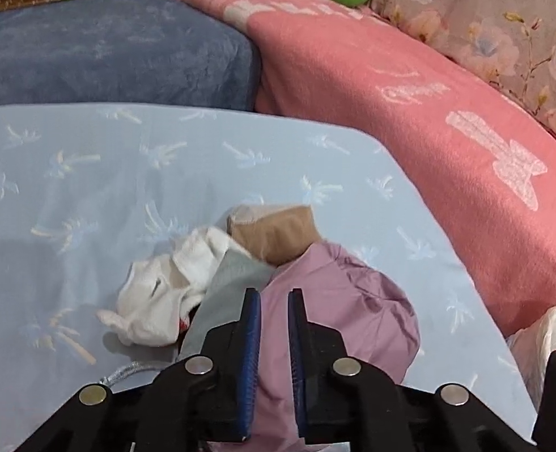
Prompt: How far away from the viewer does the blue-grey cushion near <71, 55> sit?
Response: In this image, the depth of the blue-grey cushion near <71, 55> is roughly 43.1 cm.

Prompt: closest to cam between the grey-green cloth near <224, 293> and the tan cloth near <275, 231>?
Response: The nearer to the camera, of the grey-green cloth near <224, 293> and the tan cloth near <275, 231>, is the grey-green cloth.

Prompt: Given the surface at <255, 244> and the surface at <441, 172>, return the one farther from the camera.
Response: Of the surface at <255, 244> and the surface at <441, 172>, the one farther from the camera is the surface at <441, 172>.

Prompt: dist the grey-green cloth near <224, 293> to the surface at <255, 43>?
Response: The straight-line distance between the grey-green cloth near <224, 293> and the surface at <255, 43> is 60.9 cm.

